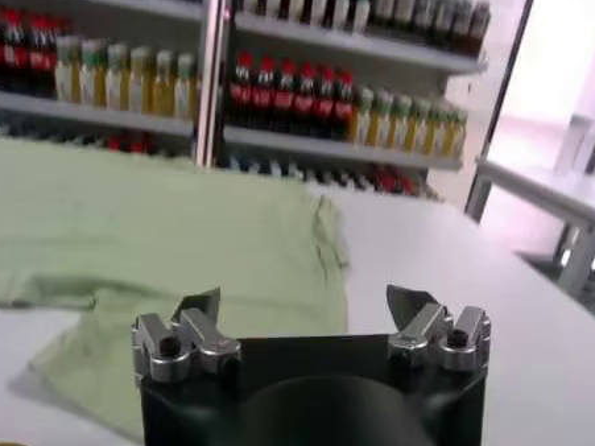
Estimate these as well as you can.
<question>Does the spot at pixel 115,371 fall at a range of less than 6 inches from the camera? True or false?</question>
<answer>False</answer>
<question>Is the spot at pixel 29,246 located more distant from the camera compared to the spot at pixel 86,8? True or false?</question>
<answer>False</answer>
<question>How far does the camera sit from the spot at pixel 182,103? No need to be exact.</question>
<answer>Its depth is about 56 inches.</answer>
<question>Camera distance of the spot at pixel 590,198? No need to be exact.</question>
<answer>39 inches or so.</answer>
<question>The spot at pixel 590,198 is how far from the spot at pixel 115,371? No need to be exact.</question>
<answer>That's roughly 43 inches.</answer>
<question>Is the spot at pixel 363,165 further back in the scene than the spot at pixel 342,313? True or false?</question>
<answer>True</answer>
